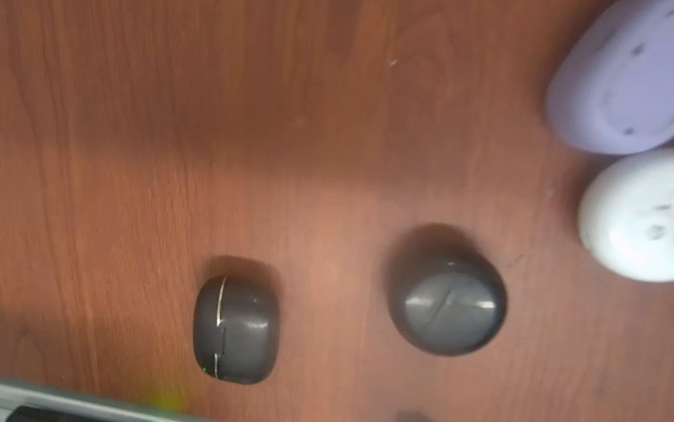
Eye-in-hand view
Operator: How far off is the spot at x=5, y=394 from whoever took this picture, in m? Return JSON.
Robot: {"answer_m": 0.227}
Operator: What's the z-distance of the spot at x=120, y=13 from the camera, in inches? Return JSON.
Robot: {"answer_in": 6.8}
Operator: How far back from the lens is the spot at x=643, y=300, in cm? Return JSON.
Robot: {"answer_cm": 21.5}
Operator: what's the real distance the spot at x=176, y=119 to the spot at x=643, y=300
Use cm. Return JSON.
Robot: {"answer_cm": 22.8}
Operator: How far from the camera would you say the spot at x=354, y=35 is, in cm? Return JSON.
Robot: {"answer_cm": 18.0}
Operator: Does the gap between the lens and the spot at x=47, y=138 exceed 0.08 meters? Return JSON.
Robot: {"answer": true}
